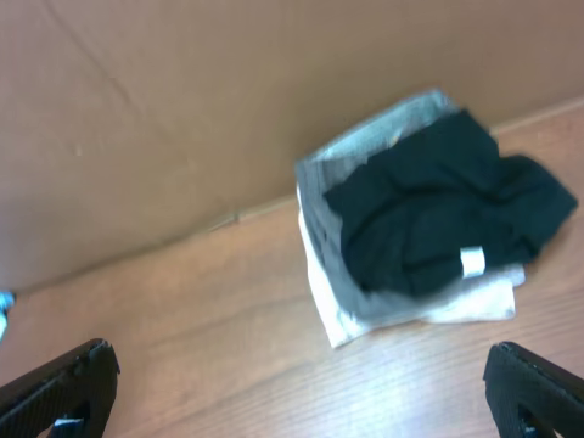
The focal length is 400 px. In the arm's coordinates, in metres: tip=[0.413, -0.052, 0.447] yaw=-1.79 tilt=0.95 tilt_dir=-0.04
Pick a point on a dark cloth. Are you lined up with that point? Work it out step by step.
Dark cloth: at (438, 198)
Where the gripper would land if lowered straight down: (392, 420)
Error right in the picture: about 0.087 m
Error up in the picture: about 0.245 m
Picture right, in the arm's axes = (cos(yaw), sin(yaw)) = (cos(-1.79), sin(-1.79)) = (-0.217, -0.976)
Picture up, in the arm's axes = (-sin(yaw), cos(yaw)) = (0.976, -0.217)
Move = error right * picture right + error up * picture up = 0.087 * (-0.217, -0.976) + 0.245 * (0.976, -0.217) = (0.220, -0.138) m
Goal = tip + move = (0.413, -0.052) + (0.220, -0.138) = (0.633, -0.190) m
Length of the move = sqrt(0.220^2 + (-0.138)^2) = 0.260 m
Lined up (within 0.02 m)? 0.260 >= 0.02, so no
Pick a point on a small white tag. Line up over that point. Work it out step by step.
Small white tag: at (472, 257)
Where the gripper would land if lowered straight down: (392, 420)
Error right in the picture: about 0.113 m
Error up in the picture: about 0.168 m
Picture right, in the arm's axes = (cos(yaw), sin(yaw)) = (cos(-1.79), sin(-1.79)) = (-0.217, -0.976)
Picture up, in the arm's axes = (-sin(yaw), cos(yaw)) = (0.976, -0.217)
Move = error right * picture right + error up * picture up = 0.113 * (-0.217, -0.976) + 0.168 * (0.976, -0.217) = (0.139, -0.147) m
Goal = tip + move = (0.413, -0.052) + (0.139, -0.147) = (0.552, -0.199) m
Length of the move = sqrt(0.139^2 + (-0.147)^2) = 0.202 m
Lined up before moving (within 0.02 m)? 0.202 >= 0.02, so no
